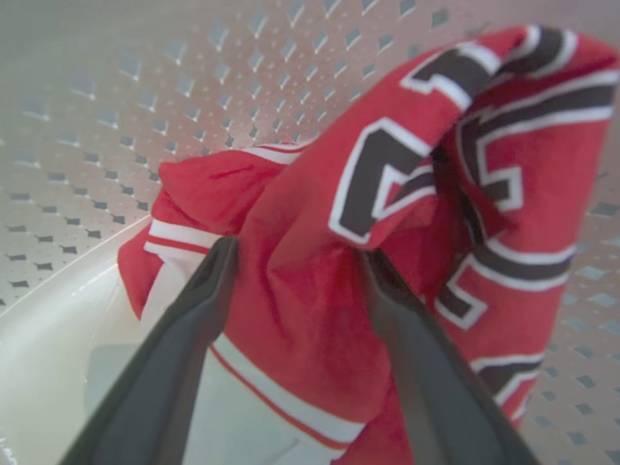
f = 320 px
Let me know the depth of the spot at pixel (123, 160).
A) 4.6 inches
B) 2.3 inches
A
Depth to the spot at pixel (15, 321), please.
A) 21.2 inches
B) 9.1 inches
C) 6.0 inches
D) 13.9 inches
C
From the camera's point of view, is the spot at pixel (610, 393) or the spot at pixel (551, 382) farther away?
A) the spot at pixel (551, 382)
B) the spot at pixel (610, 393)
A
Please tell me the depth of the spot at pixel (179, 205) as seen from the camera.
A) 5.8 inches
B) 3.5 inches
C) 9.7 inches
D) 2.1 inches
A
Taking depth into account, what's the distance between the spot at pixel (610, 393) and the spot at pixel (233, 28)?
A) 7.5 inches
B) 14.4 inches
A
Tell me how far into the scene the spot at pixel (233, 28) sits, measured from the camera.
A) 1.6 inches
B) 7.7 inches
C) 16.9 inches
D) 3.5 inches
D
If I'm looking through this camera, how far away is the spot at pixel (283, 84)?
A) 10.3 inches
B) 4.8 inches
B
